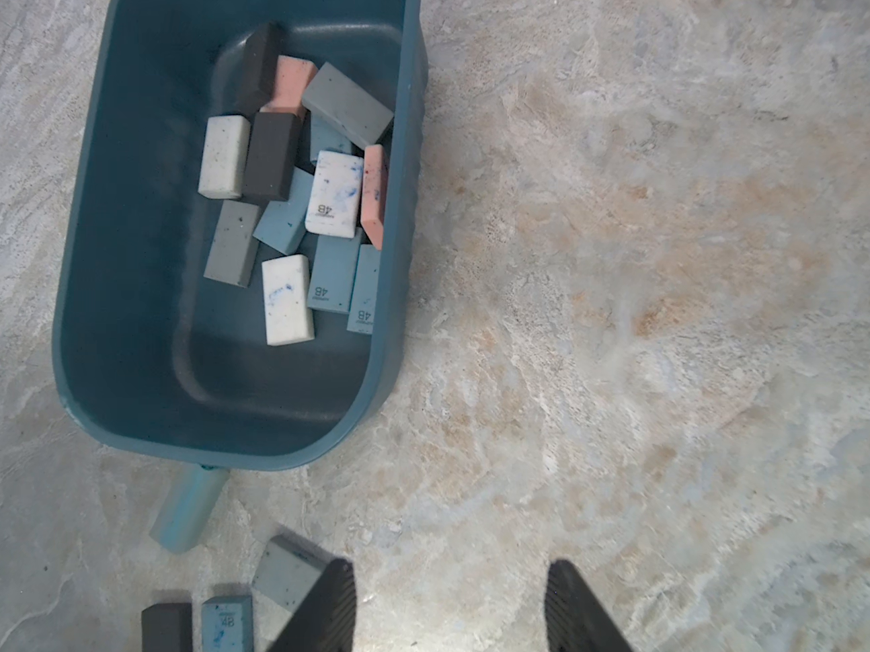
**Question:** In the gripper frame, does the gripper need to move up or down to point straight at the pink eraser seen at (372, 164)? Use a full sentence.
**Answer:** For pointing at the pink eraser seen at (372, 164), the required vertical shift in the tool frame is up.

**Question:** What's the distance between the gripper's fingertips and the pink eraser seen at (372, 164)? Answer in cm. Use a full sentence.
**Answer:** From the end effector fingertips to the pink eraser seen at (372, 164) it is 18.9 centimetres.

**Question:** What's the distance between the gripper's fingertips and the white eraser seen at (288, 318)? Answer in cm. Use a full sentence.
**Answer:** From the end effector fingertips to the white eraser seen at (288, 318) it is 18.3 centimetres.

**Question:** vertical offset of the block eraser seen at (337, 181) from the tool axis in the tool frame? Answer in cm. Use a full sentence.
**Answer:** The up/down move of the end effector in its own frame that lines it up with the block eraser seen at (337, 181) is 4.5 centimetres up.

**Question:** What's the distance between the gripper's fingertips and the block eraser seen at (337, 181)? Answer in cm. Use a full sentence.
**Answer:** From the end effector fingertips to the block eraser seen at (337, 181) it is 20.1 centimetres.

